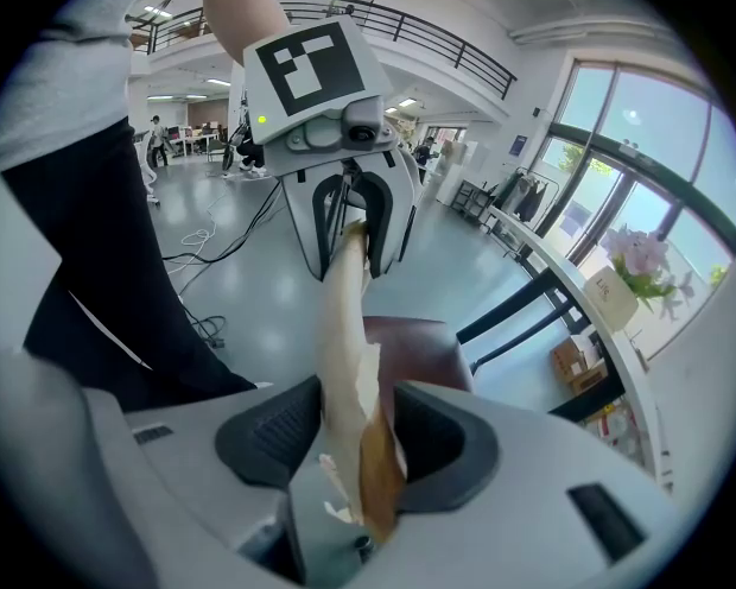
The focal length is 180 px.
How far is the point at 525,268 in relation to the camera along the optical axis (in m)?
2.85

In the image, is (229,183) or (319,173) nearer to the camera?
(319,173)

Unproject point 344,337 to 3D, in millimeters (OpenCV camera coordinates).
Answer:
(-12, 23, 94)

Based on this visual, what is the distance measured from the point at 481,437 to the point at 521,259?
4205 mm

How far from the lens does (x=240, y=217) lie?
1367 millimetres

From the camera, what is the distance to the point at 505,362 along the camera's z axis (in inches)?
42.88

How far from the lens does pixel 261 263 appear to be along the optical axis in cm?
107.6

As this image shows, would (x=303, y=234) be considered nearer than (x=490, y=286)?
Yes

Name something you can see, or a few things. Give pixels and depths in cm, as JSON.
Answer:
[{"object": "rail", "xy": [343, 325], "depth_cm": 9.6}]

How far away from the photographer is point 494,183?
10.075 feet

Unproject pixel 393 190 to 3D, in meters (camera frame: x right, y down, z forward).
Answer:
(0.022, -0.086, 0.135)

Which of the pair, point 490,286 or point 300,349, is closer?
point 300,349

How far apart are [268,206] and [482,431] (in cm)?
216.7

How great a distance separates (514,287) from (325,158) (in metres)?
2.81

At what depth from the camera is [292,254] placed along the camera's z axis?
1.22 metres

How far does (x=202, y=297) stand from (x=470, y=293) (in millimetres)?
2056

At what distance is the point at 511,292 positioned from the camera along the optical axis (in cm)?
192.5

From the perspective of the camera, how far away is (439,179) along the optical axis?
398.9cm
